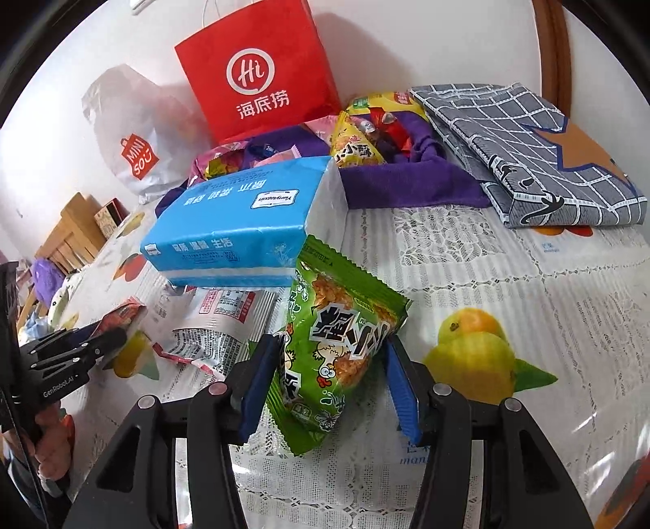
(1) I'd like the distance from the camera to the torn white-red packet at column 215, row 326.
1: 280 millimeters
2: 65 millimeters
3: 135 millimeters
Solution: 3
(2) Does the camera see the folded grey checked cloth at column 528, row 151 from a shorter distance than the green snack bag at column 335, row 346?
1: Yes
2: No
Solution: 2
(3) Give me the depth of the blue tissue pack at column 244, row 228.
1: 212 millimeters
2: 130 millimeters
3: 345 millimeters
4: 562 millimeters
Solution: 2
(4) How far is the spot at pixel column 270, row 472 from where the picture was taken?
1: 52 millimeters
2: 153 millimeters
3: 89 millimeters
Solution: 3
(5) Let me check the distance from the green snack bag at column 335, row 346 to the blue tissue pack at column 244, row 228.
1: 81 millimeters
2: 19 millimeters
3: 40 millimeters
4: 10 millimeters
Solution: 1
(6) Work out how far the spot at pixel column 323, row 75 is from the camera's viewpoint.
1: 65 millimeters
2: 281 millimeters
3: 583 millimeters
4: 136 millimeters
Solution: 2
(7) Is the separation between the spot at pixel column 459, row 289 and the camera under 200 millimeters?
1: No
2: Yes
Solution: 2
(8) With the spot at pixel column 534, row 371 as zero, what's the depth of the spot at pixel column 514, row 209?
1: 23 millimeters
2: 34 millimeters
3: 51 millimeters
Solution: 3
